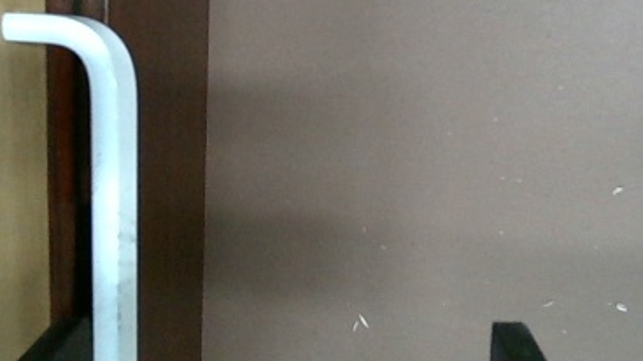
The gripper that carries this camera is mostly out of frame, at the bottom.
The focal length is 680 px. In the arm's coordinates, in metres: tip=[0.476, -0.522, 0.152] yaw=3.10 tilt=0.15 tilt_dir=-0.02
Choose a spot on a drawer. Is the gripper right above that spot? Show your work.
Drawer: pixel (114, 198)
Spot straight below the gripper: (363, 199)
Error right in the image ≈ -0.043 m
Error up in the image ≈ 0.038 m
Image right, in the arm's axes = (cos(yaw), sin(yaw)) = (cos(3.10), sin(3.10)) = (-0.999, 0.042)
Image up, in the arm's axes = (-sin(yaw), cos(yaw)) = (-0.042, -0.999)
Move = error right × image right + error up × image up = -0.043 × (-0.999, 0.042) + 0.038 × (-0.042, -0.999) = (0.041, -0.040) m
New position = tip + move = (0.476, -0.522) + (0.041, -0.040) = (0.517, -0.562) m
Length of the move = √(0.041² + (-0.040)²) = 0.057 m
Lined up (within 0.02 m)? 0.057 ≥ 0.02, so no
